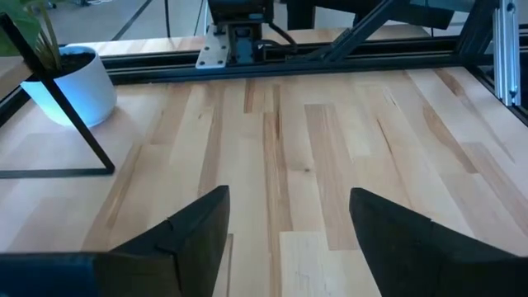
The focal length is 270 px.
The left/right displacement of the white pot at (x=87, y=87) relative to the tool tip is 0.239 m left.
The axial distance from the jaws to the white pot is 0.246 m.
